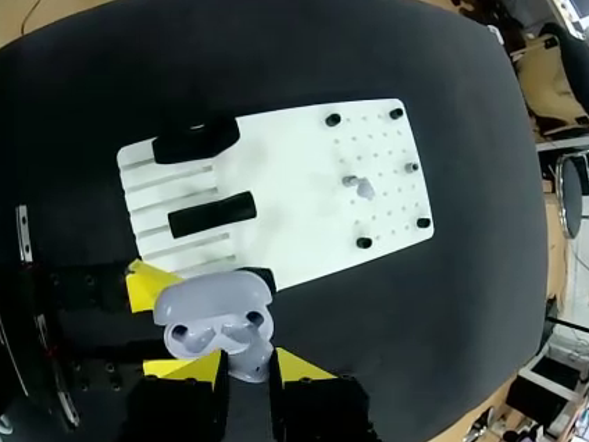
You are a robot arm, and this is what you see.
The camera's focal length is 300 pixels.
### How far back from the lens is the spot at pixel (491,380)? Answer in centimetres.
approx. 36.9 centimetres

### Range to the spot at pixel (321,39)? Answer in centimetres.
approx. 28.1 centimetres

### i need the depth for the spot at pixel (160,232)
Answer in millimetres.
approx. 226 millimetres

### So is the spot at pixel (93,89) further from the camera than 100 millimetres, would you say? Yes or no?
yes

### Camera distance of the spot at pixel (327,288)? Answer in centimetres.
approx. 27.8 centimetres

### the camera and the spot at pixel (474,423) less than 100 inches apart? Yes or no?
yes

